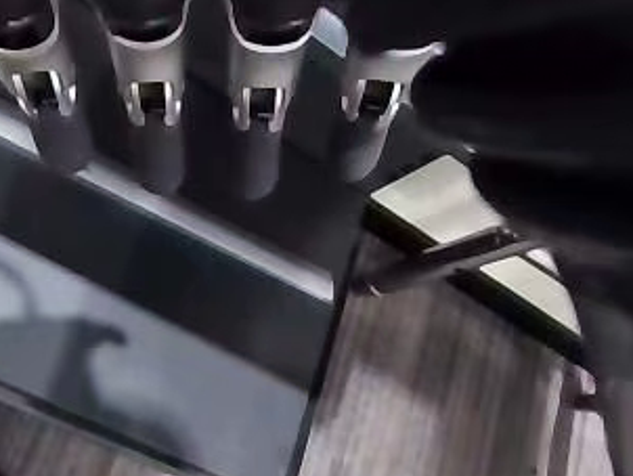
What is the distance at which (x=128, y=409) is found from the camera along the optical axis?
0.449 m

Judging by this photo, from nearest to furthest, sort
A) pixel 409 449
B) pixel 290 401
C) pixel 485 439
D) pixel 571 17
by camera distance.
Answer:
pixel 571 17
pixel 290 401
pixel 409 449
pixel 485 439

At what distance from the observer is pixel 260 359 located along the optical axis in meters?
0.526

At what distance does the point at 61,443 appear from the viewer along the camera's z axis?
540 mm

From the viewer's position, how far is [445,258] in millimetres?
692

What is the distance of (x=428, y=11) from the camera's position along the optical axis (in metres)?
0.071

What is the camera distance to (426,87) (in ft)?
0.270

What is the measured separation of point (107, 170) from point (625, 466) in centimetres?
46.8

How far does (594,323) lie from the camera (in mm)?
89

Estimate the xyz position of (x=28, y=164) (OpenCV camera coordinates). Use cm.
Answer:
(-22.0, -5.6, 47.3)

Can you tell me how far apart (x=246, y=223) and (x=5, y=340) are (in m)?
0.230

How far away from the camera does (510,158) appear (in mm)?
81

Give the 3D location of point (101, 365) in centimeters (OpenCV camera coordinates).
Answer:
(-16.1, 9.5, 45.1)

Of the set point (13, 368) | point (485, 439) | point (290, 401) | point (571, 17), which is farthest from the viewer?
point (485, 439)

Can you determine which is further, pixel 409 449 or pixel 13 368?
pixel 409 449

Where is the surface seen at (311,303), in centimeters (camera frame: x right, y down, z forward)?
(-0.6, 5.9, 57.3)

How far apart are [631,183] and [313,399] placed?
1.617 ft

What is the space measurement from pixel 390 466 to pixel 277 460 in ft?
0.896

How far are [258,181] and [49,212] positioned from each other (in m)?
0.349

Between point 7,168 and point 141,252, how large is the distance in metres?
0.117

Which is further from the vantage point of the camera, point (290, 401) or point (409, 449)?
point (409, 449)

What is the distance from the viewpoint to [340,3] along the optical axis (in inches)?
3.04
